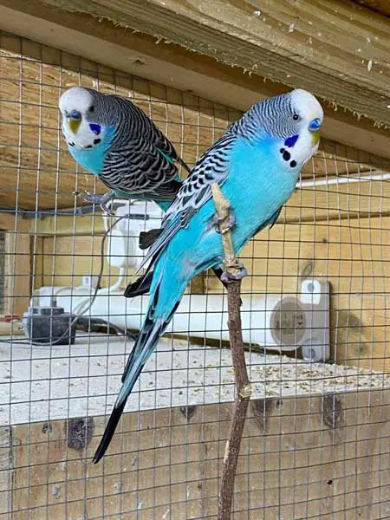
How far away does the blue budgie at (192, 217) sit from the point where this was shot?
Seen from the camera, the blue budgie at (192, 217) lies at a depth of 47.1 centimetres.
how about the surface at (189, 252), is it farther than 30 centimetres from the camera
Yes.
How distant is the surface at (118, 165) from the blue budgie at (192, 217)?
The 3D distance between the blue budgie at (192, 217) and the surface at (118, 165) comes to 6.2 centimetres.
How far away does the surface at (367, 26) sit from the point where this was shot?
The range from the camera to the surface at (367, 26) is 47.0 centimetres.
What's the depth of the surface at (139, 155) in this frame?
From the viewpoint of this photo, the surface at (139, 155) is 51.5 centimetres away.
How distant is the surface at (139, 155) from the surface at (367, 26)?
The surface at (139, 155) lies at a distance from the surface at (367, 26) of about 13.0 centimetres.
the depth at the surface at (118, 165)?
From the lens, the surface at (118, 165) is about 51.2 centimetres away.
